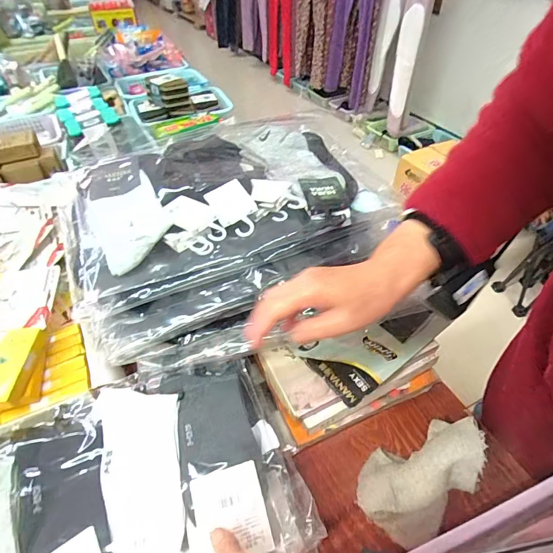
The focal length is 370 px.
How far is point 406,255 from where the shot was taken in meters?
0.324

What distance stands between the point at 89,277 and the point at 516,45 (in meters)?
2.214

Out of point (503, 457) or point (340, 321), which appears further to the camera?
point (503, 457)

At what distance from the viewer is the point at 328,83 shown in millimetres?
2389

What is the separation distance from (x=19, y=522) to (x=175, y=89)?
1.159 m

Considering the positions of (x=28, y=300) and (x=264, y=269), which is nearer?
(x=264, y=269)

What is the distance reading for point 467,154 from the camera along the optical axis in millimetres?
340

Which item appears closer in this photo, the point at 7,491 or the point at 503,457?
the point at 7,491

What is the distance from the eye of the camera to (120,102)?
1232 mm

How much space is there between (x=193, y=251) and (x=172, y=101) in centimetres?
94.9

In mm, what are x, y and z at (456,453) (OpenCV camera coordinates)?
(221, 218, 450)

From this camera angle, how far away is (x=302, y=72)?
2.531 m

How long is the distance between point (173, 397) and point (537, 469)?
0.500 m

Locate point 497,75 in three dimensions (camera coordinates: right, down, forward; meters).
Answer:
(1.120, -1.019, 1.854)

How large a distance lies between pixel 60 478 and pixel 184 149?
16.88 inches

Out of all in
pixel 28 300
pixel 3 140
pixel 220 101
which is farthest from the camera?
pixel 220 101

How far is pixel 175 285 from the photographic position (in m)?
0.412

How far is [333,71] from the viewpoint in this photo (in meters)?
2.296

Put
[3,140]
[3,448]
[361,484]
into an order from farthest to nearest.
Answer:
1. [3,140]
2. [361,484]
3. [3,448]

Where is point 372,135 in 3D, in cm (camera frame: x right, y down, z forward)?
(57.0, -83.3, 216.3)

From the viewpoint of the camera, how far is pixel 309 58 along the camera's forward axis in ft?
8.000

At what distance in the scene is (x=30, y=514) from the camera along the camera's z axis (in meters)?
0.356

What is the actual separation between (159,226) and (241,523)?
1.069 feet
